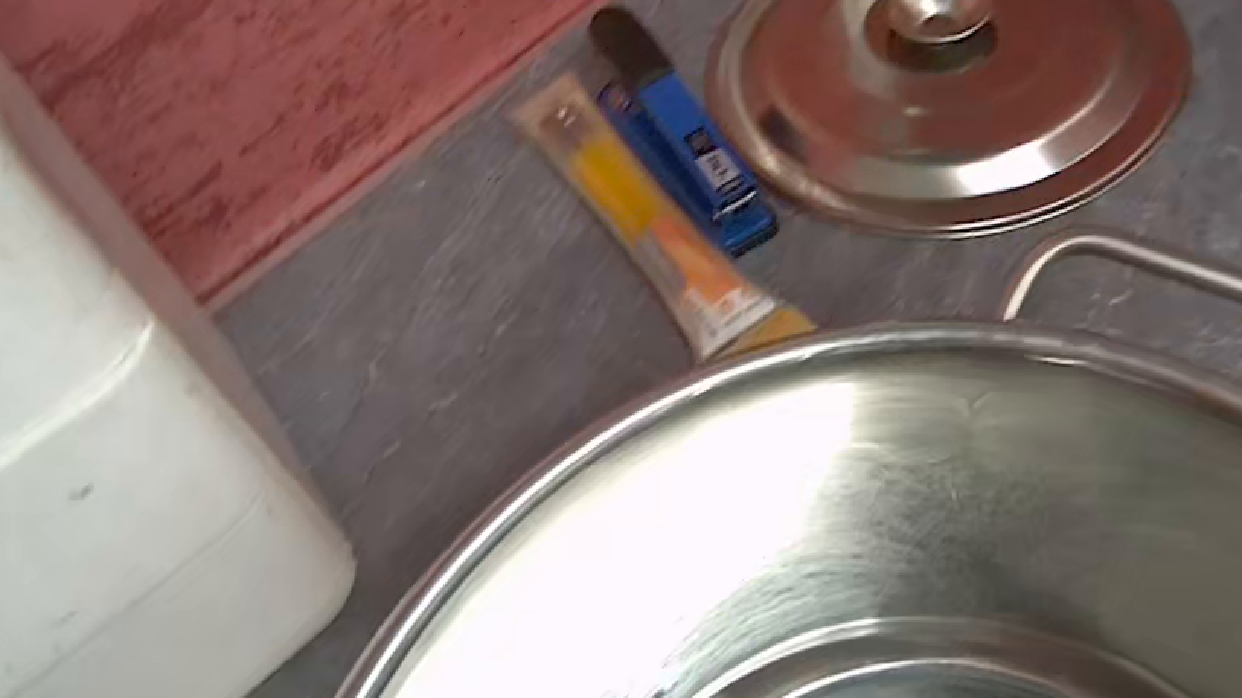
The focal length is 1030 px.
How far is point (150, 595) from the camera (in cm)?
35.4
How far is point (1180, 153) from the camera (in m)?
0.51
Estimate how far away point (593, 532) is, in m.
0.26
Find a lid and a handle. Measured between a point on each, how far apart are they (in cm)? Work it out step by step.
Lid: pixel (954, 70), depth ≈ 55.5 cm
Handle: pixel (1116, 247), depth ≈ 47.7 cm
Difference in the image plane ≈ 10.7 cm
Depth difference = 55.5 - 47.7 = 7.8 cm
Straight-line distance = √(difference in the image plane² + depth difference²) = √(10.7² + 7.8²) = 13.2 cm
